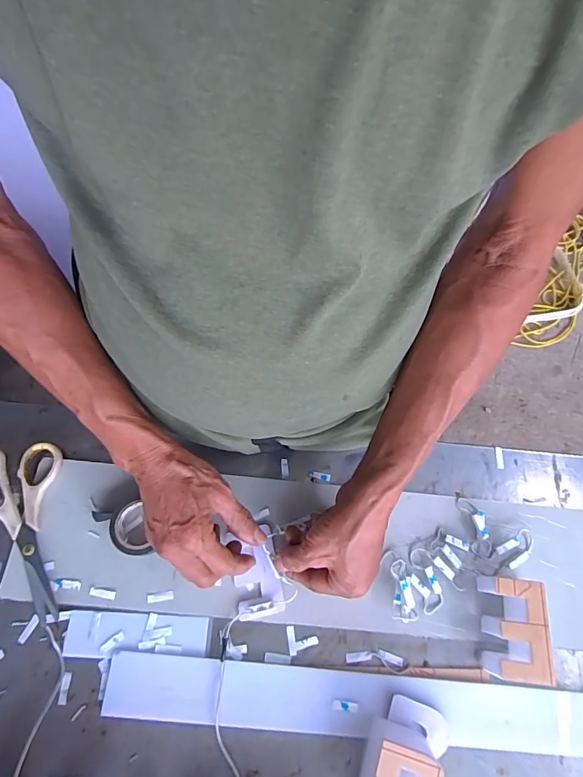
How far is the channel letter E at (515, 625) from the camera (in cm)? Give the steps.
Edge pixels: (512, 578), (519, 684)
Physical span ≈ 10.1 cm
Apparent span = √((519 − 512)² + (684 − 578)²) = 106 px
Focal length ≈ 420 px
Distance = focal length × physical span ÷ apparent span = 420 × 10.1 ÷ 106 = 40.0 cm
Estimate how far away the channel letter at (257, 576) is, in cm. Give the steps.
Edge pixels: (229, 532), (248, 620)
Physical span ≈ 8.9 cm
Apparent span = √((248 − 229)² + (620 − 532)²) = 90 px
Distance = focal length × physical span ÷ apparent span = 420 × 8.9 ÷ 90 = 41.5 cm
